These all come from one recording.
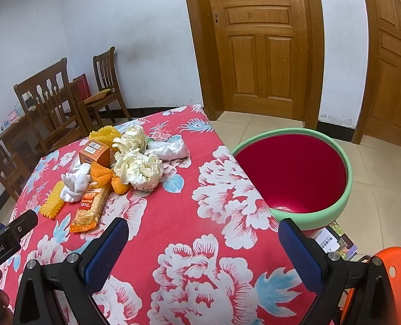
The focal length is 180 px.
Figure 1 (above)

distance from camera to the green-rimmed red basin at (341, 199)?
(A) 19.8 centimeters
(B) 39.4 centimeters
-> A
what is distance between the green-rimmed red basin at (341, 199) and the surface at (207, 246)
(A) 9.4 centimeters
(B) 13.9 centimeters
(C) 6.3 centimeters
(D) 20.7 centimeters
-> D
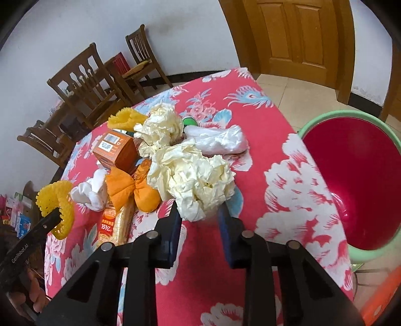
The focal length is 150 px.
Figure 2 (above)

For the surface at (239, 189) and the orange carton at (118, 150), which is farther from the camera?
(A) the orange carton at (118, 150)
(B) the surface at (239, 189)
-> A
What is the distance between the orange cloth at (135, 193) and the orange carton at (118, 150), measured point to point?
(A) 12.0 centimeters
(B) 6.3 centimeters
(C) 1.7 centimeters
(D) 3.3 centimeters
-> B
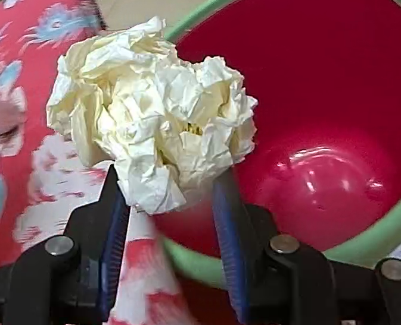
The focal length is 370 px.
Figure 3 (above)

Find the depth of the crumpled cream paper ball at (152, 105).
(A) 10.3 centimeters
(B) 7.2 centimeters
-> A
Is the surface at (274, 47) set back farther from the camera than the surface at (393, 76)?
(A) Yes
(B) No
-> A
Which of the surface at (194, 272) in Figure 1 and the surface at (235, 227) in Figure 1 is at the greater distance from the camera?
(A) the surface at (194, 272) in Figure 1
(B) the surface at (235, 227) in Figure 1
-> B
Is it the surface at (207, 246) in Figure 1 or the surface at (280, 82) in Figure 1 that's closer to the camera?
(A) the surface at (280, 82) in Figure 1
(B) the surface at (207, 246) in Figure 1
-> B
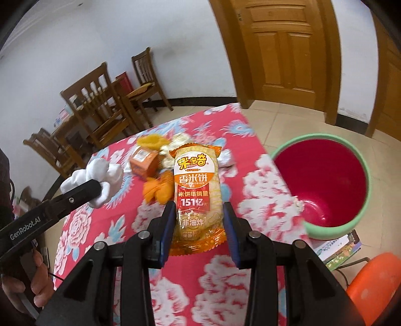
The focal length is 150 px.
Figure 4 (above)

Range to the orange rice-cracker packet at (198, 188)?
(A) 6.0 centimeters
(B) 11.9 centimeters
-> B
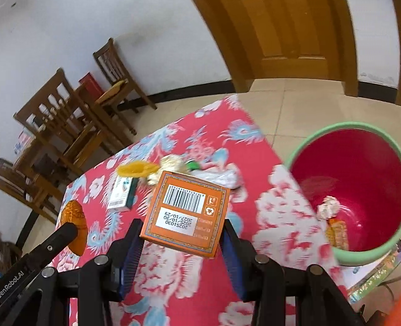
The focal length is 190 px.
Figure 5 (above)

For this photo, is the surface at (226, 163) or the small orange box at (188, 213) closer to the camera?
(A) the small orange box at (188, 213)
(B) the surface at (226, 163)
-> A
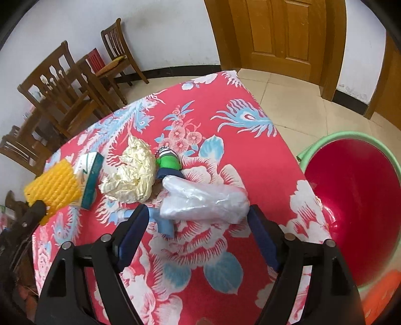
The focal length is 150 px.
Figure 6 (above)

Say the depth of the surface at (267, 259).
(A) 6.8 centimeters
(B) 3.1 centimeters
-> A
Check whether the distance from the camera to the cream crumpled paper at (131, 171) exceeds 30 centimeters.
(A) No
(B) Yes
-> A
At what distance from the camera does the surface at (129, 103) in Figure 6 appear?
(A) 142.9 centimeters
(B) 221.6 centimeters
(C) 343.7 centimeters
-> A
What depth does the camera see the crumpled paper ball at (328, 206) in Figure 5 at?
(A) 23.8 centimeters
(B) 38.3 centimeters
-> B
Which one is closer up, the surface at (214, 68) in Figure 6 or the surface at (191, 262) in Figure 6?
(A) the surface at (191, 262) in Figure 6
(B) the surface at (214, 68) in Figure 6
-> A
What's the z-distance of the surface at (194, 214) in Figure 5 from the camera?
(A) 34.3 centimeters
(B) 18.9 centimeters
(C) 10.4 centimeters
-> C
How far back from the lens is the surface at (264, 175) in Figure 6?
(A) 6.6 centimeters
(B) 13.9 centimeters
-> B
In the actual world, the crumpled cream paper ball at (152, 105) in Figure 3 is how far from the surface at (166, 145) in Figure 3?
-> 1.2 centimeters.
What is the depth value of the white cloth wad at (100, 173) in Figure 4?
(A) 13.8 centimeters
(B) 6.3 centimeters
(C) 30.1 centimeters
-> A
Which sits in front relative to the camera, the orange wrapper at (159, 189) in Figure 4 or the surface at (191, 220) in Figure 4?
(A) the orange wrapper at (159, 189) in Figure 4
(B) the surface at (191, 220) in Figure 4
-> B
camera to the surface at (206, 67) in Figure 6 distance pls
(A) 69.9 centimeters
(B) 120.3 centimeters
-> B
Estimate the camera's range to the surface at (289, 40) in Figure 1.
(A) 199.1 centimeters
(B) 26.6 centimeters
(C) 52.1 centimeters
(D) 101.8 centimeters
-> D
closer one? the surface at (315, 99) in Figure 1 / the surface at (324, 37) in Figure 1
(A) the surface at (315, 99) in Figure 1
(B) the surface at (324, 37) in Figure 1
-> B
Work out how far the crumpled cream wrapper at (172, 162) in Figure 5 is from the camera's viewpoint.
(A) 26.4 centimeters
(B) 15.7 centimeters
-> A
